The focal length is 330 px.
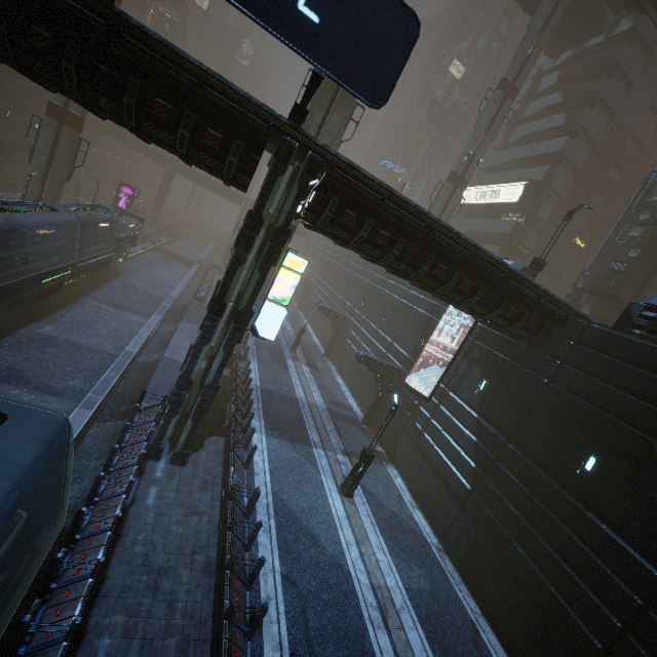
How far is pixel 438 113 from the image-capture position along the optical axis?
59.0 meters

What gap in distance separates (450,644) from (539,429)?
837 centimetres

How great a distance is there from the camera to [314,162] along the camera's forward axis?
10.1 meters

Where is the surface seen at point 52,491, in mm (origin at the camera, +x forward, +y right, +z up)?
(6465, -5424, -3202)

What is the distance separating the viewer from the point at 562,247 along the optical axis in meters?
37.4

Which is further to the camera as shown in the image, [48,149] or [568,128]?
[568,128]

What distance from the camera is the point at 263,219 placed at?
10.3 meters

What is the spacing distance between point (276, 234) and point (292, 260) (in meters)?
0.98

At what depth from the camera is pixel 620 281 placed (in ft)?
75.9

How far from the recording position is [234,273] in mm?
10664

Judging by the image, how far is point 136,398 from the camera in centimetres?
1545

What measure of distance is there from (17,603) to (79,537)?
1479mm

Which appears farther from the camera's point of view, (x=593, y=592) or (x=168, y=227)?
(x=168, y=227)

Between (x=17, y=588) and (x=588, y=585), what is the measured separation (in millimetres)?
15064

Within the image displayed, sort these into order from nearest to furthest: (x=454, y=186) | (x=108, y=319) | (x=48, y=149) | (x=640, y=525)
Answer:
(x=640, y=525)
(x=108, y=319)
(x=48, y=149)
(x=454, y=186)

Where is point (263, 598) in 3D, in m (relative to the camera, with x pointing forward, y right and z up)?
(9.55, -1.89, -7.86)

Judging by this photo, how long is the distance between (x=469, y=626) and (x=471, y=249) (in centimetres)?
1387

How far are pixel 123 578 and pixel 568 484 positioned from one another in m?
14.6

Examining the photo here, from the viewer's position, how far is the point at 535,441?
13656 mm

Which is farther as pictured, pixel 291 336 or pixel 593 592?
pixel 291 336

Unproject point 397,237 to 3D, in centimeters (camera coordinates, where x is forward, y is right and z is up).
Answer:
(1127, 238, 312)

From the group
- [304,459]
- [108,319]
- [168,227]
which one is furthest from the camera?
[168,227]

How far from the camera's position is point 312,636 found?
924cm
